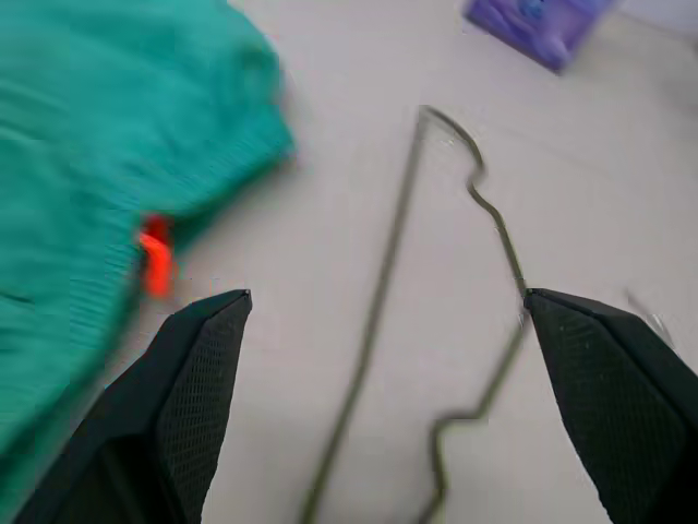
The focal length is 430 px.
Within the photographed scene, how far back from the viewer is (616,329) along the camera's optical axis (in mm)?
73

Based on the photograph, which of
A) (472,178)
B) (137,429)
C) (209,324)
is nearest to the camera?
(137,429)

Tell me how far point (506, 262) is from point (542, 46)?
0.280 metres

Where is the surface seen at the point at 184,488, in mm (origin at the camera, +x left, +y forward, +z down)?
(24, 65, 34)

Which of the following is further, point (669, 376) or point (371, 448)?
point (371, 448)

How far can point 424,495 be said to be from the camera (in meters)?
0.165

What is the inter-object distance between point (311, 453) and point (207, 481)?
0.096 meters

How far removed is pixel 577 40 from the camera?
1.344 feet

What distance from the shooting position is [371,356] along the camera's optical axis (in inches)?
7.67

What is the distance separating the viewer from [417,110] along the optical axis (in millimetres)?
318

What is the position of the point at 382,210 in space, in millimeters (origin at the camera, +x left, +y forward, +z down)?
(-22, 248, -30)

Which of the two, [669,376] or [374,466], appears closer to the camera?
[669,376]

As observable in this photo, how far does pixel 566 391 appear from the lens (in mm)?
87

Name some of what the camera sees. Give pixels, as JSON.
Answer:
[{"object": "wire", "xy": [377, 307]}, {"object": "orange tag", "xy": [156, 263]}]

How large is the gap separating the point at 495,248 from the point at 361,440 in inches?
5.64

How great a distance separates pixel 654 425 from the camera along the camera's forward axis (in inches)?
2.44

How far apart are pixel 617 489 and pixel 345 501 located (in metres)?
0.110

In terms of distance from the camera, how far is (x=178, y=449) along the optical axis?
63 millimetres
